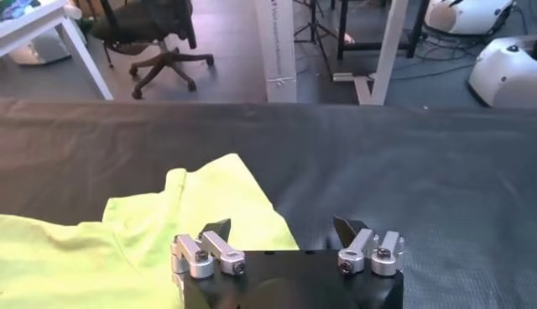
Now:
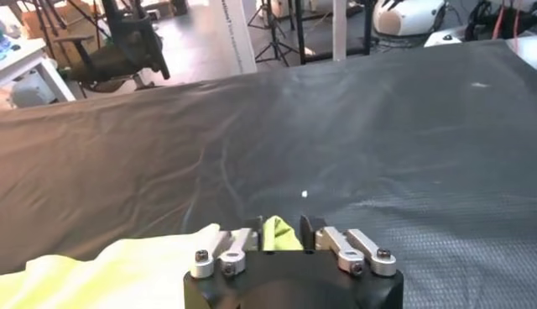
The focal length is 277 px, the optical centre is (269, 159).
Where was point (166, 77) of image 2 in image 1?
[192, 46]
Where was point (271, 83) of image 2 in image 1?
[337, 130]
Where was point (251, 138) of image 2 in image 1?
[313, 229]
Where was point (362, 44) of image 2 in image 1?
[407, 38]
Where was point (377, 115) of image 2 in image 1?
[495, 228]
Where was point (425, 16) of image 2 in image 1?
[486, 15]
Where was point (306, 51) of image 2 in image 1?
[345, 38]
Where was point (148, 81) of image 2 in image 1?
[172, 47]
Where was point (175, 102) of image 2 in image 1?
[212, 135]
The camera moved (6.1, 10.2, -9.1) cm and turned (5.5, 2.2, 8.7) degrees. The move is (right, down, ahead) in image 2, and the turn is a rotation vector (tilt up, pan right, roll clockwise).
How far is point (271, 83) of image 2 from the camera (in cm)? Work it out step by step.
Same point in image 1: (337, 130)
Lens distortion: small
Without the rotation = (337, 130) rotated by (-5.5, -2.2, -8.7) degrees = (322, 148)
Parallax in y = 148 − 83 = 65 px
Pixels from centre = 148 − 159 = -11 px
Depth = (focal length × move down − pixels from centre × move ahead) ÷ parallax = (277 × 10.2 − (-11) × (-9.1)) ÷ 65 = (2825.4 − 100.1) ÷ 65 = 2725.3 ÷ 65 = 41.9 cm
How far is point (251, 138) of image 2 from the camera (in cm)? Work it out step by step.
Same point in image 1: (313, 229)
Lens distortion: small
Without the rotation = (313, 229) rotated by (-5.5, -2.2, -8.7) degrees = (316, 251)
Parallax in y = 251 − 138 = 113 px
Pixels from centre = 251 − 159 = 92 px
Depth = (focal length × move down − pixels from centre × move ahead) ÷ parallax = (277 × 10.2 − 92 × (-9.1)) ÷ 113 = (2825.4 − (-837.2)) ÷ 113 = 3662.6 ÷ 113 = 32.4 cm
